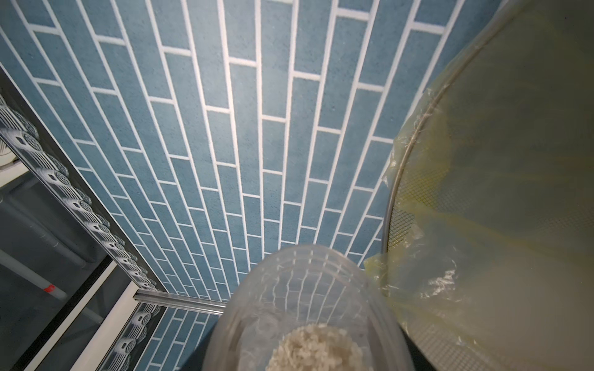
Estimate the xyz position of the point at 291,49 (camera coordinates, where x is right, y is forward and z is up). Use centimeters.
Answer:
(-0.9, 24.9, 16.0)

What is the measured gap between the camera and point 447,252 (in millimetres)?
175

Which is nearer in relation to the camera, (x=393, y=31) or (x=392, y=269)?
(x=392, y=269)

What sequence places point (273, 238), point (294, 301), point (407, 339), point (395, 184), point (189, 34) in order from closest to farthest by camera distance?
point (407, 339) → point (294, 301) → point (395, 184) → point (189, 34) → point (273, 238)

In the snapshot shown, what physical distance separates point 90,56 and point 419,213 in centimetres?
44.1

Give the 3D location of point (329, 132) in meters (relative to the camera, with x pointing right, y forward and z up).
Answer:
(0.045, 0.307, 0.082)

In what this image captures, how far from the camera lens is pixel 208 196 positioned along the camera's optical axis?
0.424 meters

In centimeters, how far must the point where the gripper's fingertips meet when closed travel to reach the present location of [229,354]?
3.2

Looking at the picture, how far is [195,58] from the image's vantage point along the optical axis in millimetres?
268

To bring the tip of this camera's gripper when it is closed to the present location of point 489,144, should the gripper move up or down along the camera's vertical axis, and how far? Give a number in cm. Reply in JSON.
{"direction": "up", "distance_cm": 9.1}

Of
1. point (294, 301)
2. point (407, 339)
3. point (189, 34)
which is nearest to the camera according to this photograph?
point (407, 339)

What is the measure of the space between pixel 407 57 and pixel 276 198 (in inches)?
11.11

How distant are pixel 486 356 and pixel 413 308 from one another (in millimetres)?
54

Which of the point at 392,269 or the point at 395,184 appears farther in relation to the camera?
the point at 395,184

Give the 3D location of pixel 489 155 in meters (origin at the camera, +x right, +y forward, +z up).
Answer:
(0.174, 0.192, 0.032)

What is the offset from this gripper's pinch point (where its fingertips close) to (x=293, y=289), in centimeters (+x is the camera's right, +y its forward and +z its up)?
(-0.4, 0.4, 0.8)

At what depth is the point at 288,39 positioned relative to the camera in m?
0.245

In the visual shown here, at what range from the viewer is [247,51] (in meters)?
0.257

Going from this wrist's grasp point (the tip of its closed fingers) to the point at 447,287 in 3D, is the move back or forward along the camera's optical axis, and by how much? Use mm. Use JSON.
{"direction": "forward", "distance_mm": 81}

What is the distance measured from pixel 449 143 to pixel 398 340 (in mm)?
187

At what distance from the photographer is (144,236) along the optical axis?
0.547 metres

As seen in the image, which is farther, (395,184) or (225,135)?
(225,135)

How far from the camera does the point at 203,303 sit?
770 millimetres

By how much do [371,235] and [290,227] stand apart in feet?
0.566

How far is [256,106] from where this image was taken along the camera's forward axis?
0.296 metres

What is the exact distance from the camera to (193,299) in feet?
2.535

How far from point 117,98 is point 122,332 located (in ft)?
2.512
